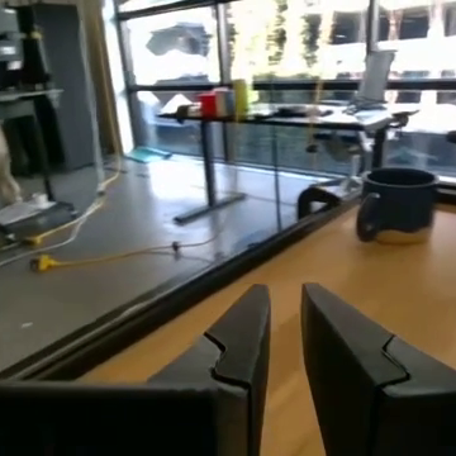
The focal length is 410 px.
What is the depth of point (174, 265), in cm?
250.5
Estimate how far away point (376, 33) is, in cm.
312.1
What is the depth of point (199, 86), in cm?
427.9
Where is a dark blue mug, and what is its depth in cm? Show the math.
Location: (399, 190)
Edge pixels: (361, 203), (433, 208)
Size in the image = √((433 − 361)² + (208 − 203)²) = 72 px
Actual size ≈ 10.2 cm
Distance from the camera = focal length × actual size ÷ size in the image = 410 × 10.2 ÷ 72 = 58.1 cm
